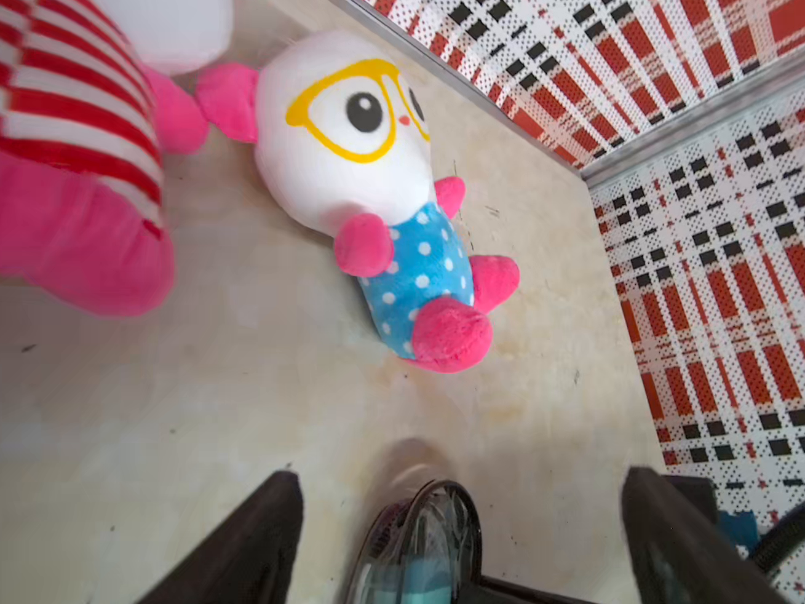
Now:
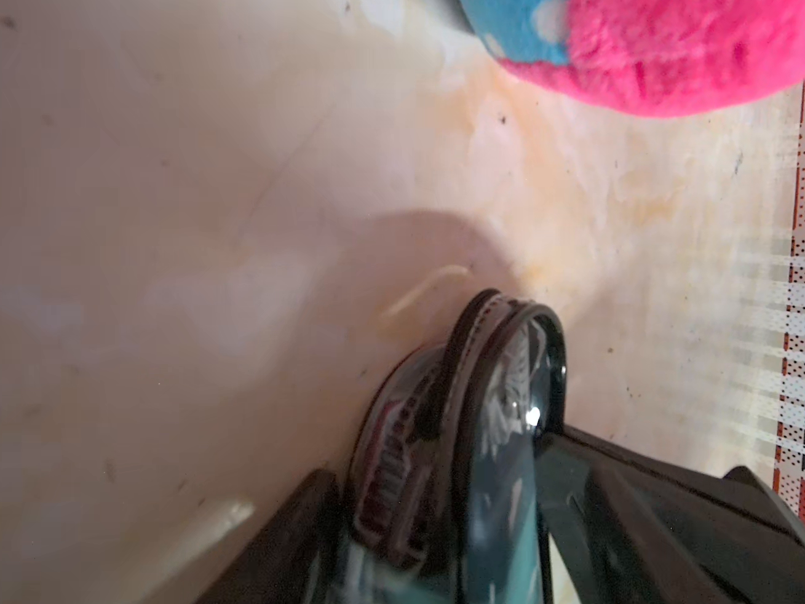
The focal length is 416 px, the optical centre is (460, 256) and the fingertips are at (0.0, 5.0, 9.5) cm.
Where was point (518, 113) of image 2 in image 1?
[412, 372]
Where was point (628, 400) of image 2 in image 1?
[513, 546]
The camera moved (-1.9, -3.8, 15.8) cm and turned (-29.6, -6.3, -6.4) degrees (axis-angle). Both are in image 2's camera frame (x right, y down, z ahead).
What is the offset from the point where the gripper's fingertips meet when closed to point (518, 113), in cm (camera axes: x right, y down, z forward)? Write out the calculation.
Match in image 1: (412, 372)
Lens distortion: small
Corrected for the turn = (412, 372) rotated by (29.6, 6.3, 6.4) degrees = (459, 149)
Disparity in x = 459 - 518 = -59 px
Pixels from centre = 459 - 460 = -1 px
Depth = (focal length * move right - pixels from centre * move ahead) / disparity = (416 * (-1.9) - (-1) * 15.8) / (-59) = (-790.4 - (-15.8)) / (-59) = -774.6 / (-59) = 13.1 cm
Right of the camera ≈ 1.8 cm
Down from the camera ≈ -4.2 cm
From the fingertips = (right, down, depth) - fingertips = (1.8, -4.2, 13.1) - (0.0, 5.0, 9.5) = (1.8, -9.2, 3.6) cm
Would closing now pinch that exact spot? no
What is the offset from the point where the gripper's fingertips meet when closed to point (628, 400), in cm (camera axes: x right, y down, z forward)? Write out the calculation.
Match in image 1: (513, 546)
Lens distortion: small, but non-square pixels can throw off triangulation
Depth by eye ≈ 20.6 cm
Right of the camera ≈ 8.4 cm
Down from the camera ≈ 6.7 cm
From the fingertips = (right, down, depth) - fingertips = (8.4, 6.7, 20.6) - (0.0, 5.0, 9.5) = (8.4, 1.7, 11.1) cm
Would closing now pinch that exact spot? no
